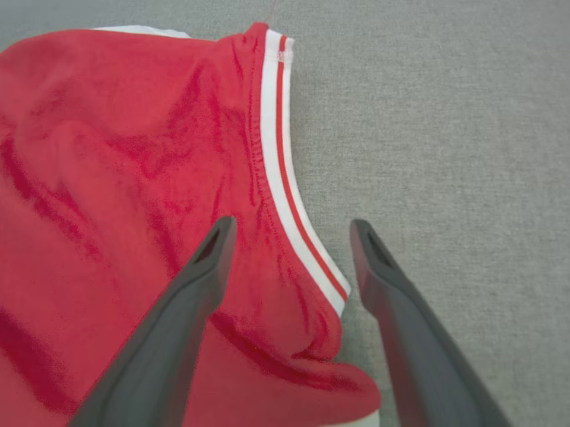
Is the camera more than 6.5 cm away from the surface at (10, 312)?
a. No
b. Yes
b. Yes

Along the viewing direction, how far away is the surface at (36, 255)?
a. 38 cm
b. 16 cm
c. 25 cm
d. 58 cm
b. 16 cm

how far the surface at (160, 172) from the surface at (523, 166)
a. 21 cm
b. 69 cm
c. 38 cm
a. 21 cm

Give the depth of the surface at (176, 249) relative to the camera.
a. 23 cm
b. 7 cm
c. 11 cm
d. 16 cm
d. 16 cm

I'd like to know the distance between the surface at (36, 255) and the surface at (10, 312).
a. 3 cm
b. 5 cm
c. 2 cm
d. 9 cm
a. 3 cm

The surface at (63, 284) is how far from the camera?
a. 9 cm
b. 16 cm
c. 26 cm
b. 16 cm

Estimate the camera's range to the surface at (424, 333).
a. 2 cm
b. 13 cm
c. 7 cm
d. 3 cm
c. 7 cm

How far is the surface at (523, 166) from where the picture was taken?
a. 16 cm
b. 11 cm
a. 16 cm

